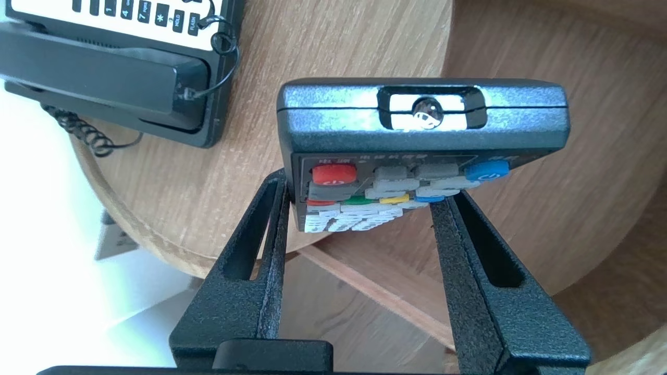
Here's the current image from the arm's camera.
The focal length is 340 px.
Which is at a greater distance from the camera, the black telephone at pixel (115, 73) or pixel (366, 262)? Answer: pixel (366, 262)
I'd like the distance from the camera to pixel (55, 42). Answer: 9.1 in
Find the depth of pixel (47, 310). Answer: 23.4 in
I'd like to know which is nearer the camera: pixel (551, 346) or pixel (161, 22). Answer: pixel (551, 346)
Estimate the camera's range to pixel (49, 59). Answer: 9.3 in
Camera distance of pixel (614, 93)? Answer: 10.0 in
